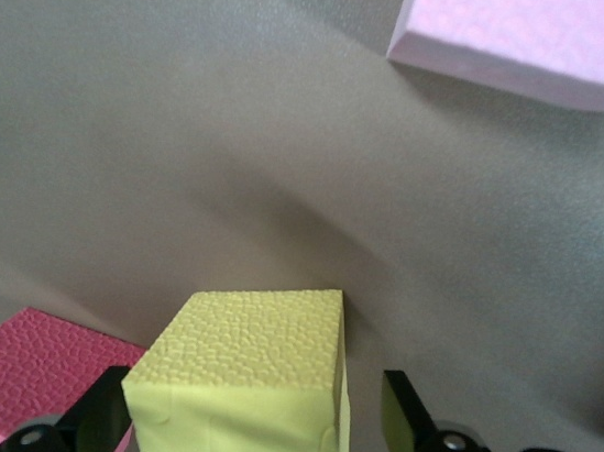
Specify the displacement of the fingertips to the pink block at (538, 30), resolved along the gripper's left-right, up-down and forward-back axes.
Right 5.6 cm / up 10.5 cm / back 8.0 cm.
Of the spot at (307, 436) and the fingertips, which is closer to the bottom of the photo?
The spot at (307, 436).
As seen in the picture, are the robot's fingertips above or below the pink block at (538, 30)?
Below.
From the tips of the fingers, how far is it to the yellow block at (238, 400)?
About 5.2 cm.
